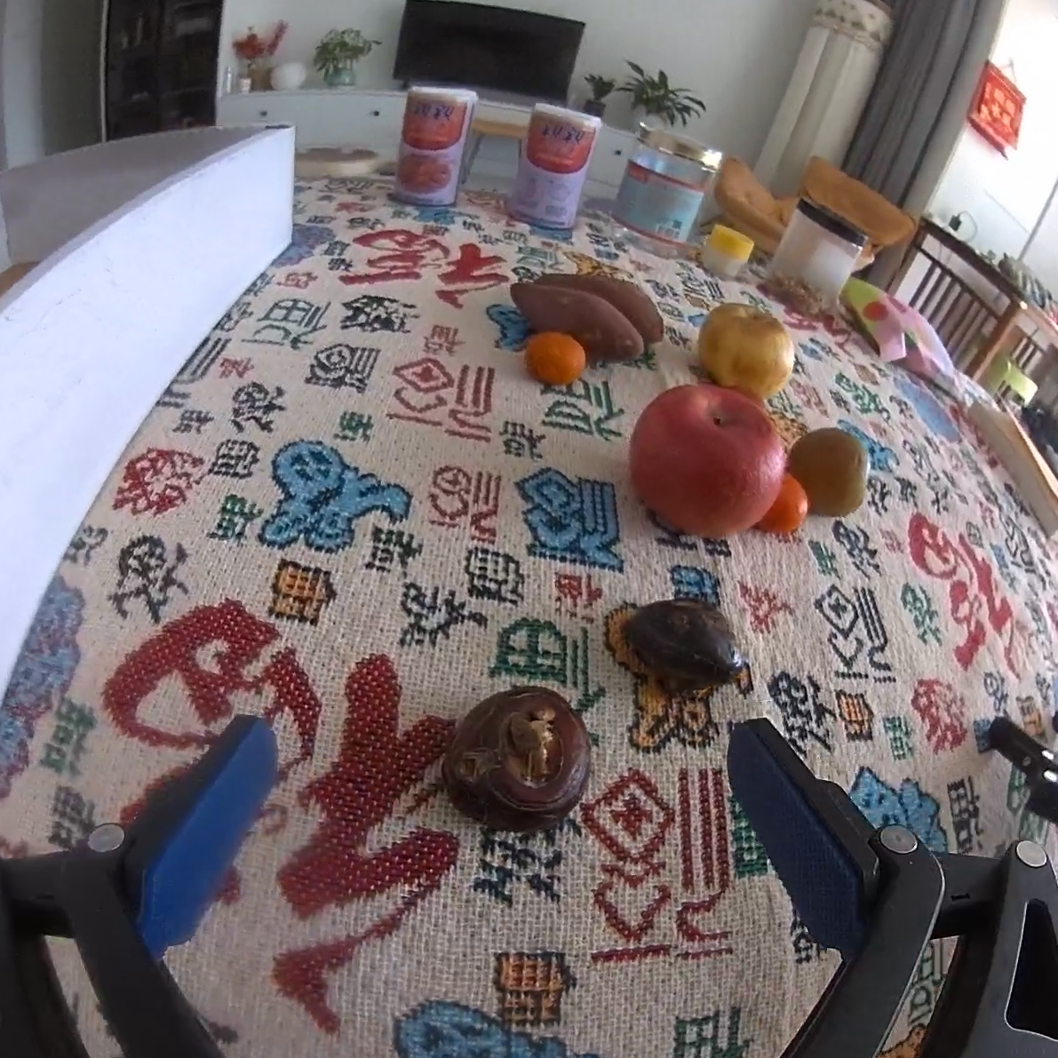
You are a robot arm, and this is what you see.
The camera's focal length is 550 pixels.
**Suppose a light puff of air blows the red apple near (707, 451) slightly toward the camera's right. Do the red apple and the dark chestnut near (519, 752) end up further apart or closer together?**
further apart

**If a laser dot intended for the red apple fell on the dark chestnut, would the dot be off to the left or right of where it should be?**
left

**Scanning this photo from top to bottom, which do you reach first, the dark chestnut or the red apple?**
the red apple

